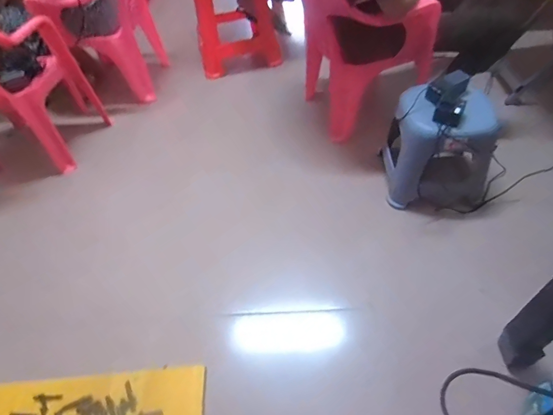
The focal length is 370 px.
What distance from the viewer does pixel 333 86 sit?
1331 mm

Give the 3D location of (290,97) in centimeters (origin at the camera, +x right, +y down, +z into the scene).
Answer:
(7.9, -59.3, 199.7)

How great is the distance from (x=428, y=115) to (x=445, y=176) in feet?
0.722

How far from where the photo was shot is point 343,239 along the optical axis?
1430 mm

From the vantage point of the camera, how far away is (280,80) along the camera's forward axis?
1959 mm

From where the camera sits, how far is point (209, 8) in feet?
5.726

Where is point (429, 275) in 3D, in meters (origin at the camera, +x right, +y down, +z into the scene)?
(0.562, 0.248, 1.339)

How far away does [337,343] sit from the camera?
141.4 centimetres

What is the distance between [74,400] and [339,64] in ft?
3.860

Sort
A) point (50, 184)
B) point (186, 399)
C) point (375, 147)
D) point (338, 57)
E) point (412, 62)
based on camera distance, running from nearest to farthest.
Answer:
point (186, 399)
point (338, 57)
point (412, 62)
point (50, 184)
point (375, 147)

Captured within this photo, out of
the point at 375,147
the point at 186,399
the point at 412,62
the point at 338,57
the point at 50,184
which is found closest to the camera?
the point at 186,399

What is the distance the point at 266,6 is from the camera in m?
1.763

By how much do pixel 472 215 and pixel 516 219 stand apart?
14.1 centimetres

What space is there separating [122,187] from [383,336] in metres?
1.188

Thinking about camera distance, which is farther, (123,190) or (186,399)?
(123,190)

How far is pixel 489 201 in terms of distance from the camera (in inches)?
48.93

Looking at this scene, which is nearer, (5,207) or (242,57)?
(5,207)

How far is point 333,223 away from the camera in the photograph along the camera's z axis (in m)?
1.435

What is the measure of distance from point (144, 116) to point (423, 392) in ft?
5.287

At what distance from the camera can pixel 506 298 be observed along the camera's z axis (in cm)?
124.6

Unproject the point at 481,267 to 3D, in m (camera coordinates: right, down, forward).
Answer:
(0.726, 0.210, 1.281)

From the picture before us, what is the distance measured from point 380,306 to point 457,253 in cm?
34.1

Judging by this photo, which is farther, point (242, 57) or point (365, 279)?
point (242, 57)
